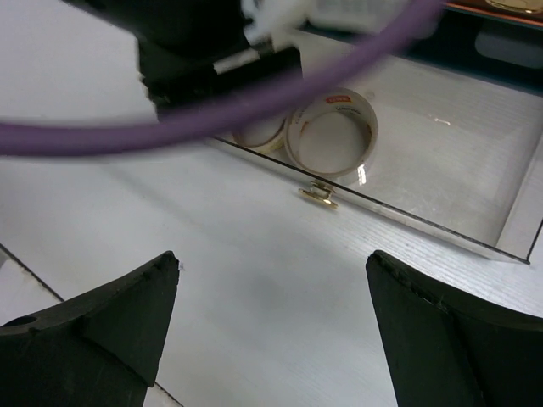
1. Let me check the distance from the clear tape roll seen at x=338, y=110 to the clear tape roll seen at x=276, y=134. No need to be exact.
3 inches
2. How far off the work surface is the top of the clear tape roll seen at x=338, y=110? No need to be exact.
1 inch
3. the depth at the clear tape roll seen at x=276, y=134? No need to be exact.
14 inches
